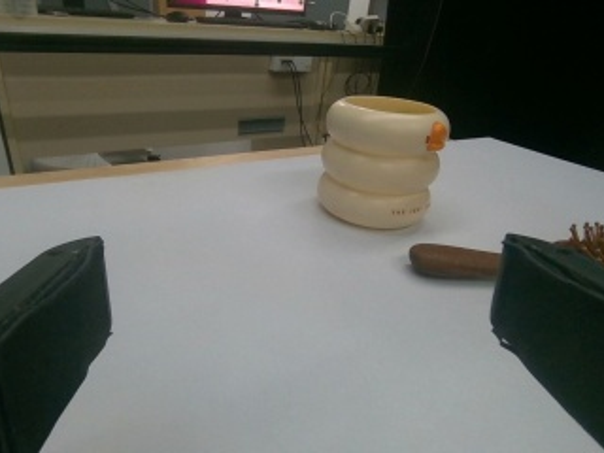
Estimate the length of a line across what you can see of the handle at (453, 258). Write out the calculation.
Physical size ≈ 2.1 cm
Opposite edges: (452, 278), (455, 248)
Apparent size = √((455 - 452)² + (278 - 248)²) = 30 px
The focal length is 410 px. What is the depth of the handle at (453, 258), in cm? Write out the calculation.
Depth = focal length · physical size / apparent size = 410 · 2.1 / 30 = 28.7 cm
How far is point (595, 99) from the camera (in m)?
1.14
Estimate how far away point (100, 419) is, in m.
0.18
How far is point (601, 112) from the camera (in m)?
1.13
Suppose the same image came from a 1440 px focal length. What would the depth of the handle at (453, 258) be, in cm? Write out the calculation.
Depth = focal length · physical size / apparent size = 1440 · 2.1 / 30 = 100.8 cm
